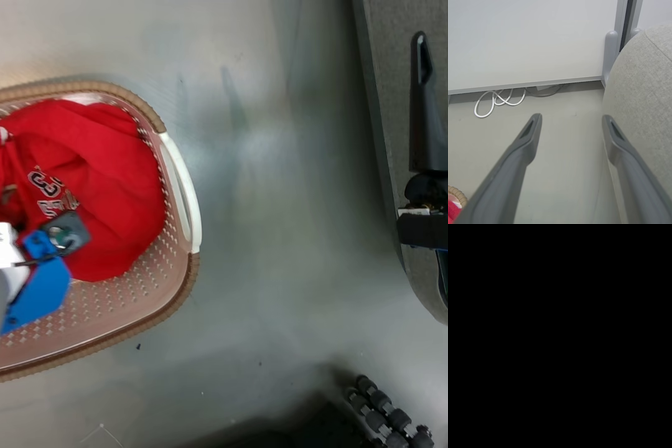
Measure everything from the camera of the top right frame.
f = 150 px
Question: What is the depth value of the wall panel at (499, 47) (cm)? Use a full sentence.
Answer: Seen from the camera, the wall panel at (499, 47) lies at a depth of 48.8 centimeters.

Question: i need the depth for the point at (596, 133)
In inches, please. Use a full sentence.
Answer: The depth of the point at (596, 133) is 19.3 inches.

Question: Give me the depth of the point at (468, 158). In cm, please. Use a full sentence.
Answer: Seen from the camera, the point at (468, 158) lies at a depth of 47.8 centimeters.

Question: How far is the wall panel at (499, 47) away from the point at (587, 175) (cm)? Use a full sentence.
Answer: From the wall panel at (499, 47) to the point at (587, 175) it is 46.4 centimeters.

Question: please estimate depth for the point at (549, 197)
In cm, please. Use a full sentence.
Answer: The estimated depth of the point at (549, 197) from the camera is 37.5 centimeters.

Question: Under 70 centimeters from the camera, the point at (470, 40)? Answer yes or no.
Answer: yes

